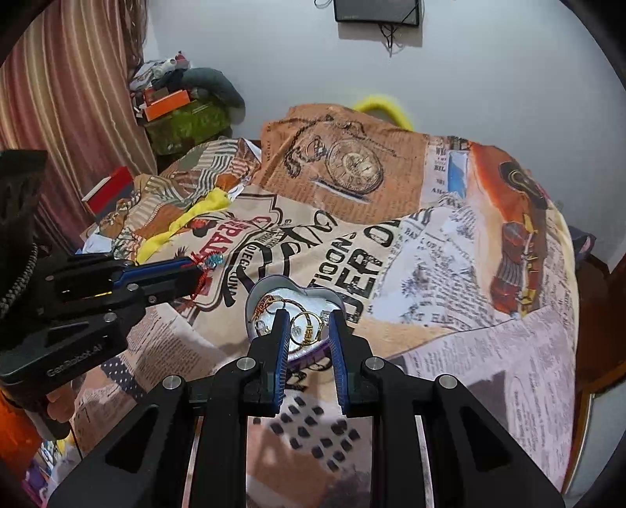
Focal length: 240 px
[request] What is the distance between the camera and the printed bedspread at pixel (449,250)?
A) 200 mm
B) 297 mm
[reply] B
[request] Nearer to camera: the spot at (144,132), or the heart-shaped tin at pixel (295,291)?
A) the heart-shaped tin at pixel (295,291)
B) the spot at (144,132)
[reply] A
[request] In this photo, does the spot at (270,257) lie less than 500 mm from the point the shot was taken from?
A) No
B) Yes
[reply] B
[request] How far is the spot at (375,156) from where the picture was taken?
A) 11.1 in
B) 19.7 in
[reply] B
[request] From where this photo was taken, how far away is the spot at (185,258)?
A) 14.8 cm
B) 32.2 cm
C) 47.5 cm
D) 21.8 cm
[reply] A
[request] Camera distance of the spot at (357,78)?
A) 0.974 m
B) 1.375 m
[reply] A
